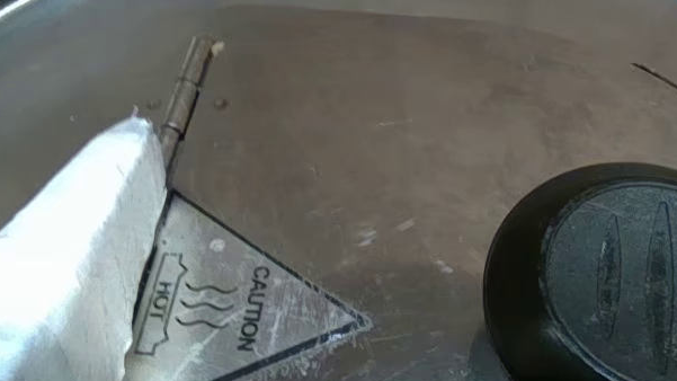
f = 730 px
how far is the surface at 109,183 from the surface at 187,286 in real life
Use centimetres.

Approximately 2.0 centimetres.

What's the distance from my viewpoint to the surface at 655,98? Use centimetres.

It's roughly 14.0 centimetres from the lens.

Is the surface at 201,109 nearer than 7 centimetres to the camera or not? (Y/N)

N

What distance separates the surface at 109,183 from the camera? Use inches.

Roughly 4.6 inches.

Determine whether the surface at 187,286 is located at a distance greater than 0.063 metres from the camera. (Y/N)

Y

